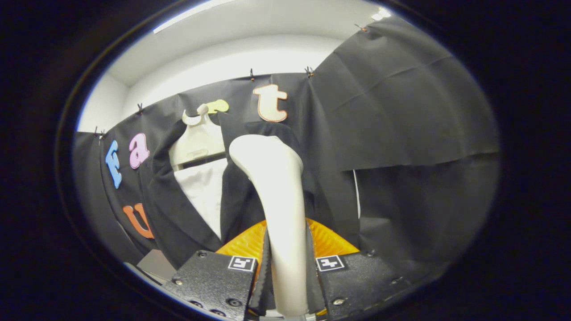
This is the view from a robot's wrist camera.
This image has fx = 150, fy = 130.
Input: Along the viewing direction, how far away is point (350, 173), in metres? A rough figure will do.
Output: about 0.78 m
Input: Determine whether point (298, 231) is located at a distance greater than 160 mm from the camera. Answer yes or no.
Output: no
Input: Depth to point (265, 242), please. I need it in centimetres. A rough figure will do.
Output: about 9 cm
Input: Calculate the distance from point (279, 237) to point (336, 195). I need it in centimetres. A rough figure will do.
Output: about 81 cm
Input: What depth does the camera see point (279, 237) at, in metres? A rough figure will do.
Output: about 0.10 m
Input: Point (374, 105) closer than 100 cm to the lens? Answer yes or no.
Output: yes
